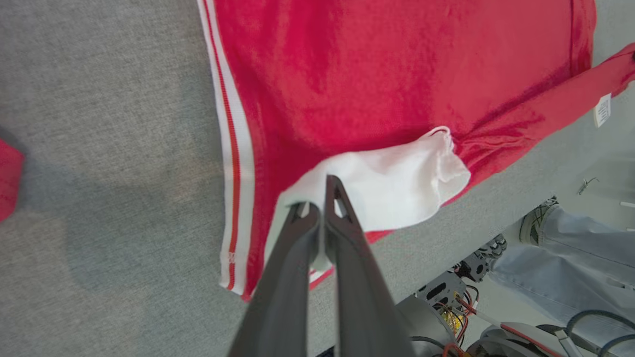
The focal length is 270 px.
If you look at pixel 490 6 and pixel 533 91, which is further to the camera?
pixel 533 91

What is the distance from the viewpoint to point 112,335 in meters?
0.15

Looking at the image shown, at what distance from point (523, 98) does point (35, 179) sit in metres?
0.35

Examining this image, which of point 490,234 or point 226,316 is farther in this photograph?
point 490,234

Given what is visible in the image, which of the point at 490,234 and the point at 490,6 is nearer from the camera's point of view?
the point at 490,6

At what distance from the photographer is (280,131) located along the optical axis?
0.16 m

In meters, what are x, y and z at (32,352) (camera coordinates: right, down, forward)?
(-0.153, 0.094, 0.135)

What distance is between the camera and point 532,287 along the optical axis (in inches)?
28.91

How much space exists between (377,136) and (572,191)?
4.784 ft

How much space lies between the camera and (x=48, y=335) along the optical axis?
136 millimetres

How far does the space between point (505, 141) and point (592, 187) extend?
1526mm

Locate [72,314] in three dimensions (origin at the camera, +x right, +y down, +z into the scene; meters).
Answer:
(-0.131, 0.073, 0.138)

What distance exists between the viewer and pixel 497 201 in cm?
28.1

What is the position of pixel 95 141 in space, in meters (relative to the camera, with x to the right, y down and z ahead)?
(-0.106, -0.018, 0.123)

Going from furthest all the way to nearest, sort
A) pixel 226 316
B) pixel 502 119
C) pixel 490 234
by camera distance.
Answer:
1. pixel 490 234
2. pixel 502 119
3. pixel 226 316

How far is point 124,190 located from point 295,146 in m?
0.09

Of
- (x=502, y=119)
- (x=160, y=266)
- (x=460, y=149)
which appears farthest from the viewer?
(x=502, y=119)

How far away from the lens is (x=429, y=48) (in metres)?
0.19

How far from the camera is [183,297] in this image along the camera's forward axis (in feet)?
0.53

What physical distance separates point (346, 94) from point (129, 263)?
0.16m

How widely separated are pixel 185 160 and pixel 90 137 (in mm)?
43

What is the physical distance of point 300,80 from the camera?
0.498 feet

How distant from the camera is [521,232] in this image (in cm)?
97.8
